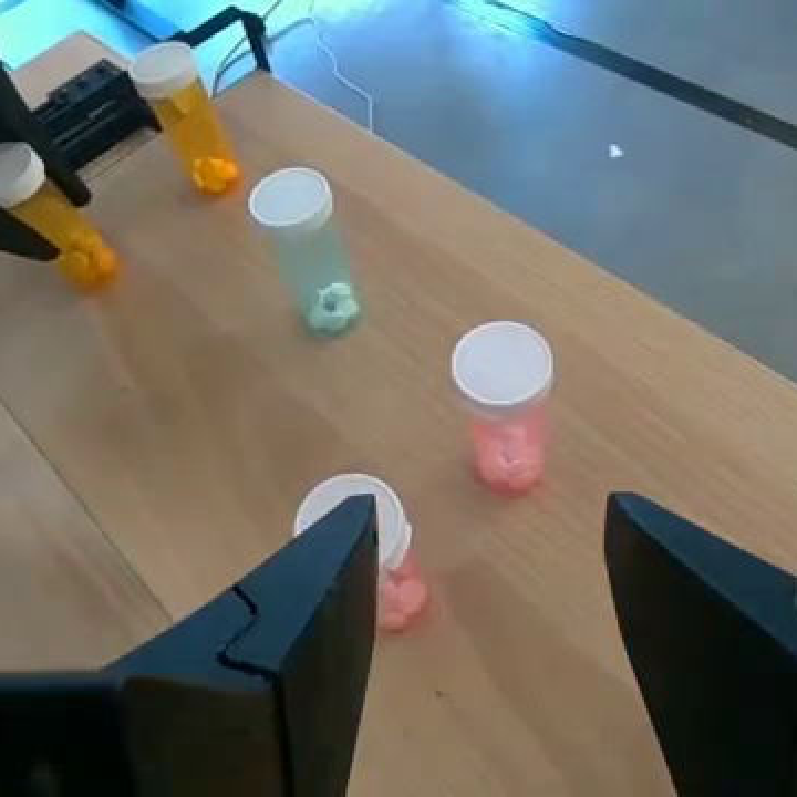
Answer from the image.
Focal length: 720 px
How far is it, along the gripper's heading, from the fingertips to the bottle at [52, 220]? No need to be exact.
18 cm
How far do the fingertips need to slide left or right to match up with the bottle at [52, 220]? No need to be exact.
15 cm left
